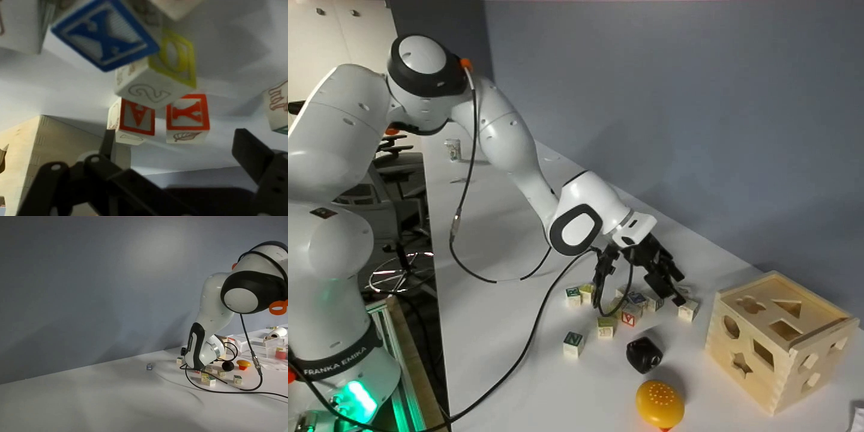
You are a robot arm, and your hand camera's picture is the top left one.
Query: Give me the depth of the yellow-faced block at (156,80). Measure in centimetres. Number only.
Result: 10.0
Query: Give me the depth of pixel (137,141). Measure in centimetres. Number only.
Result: 17.8
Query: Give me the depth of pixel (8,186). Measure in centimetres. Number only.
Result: 19.5
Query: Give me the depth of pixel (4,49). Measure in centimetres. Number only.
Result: 12.8
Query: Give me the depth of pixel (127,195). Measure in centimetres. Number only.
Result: 8.5
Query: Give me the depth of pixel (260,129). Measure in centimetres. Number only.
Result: 23.0
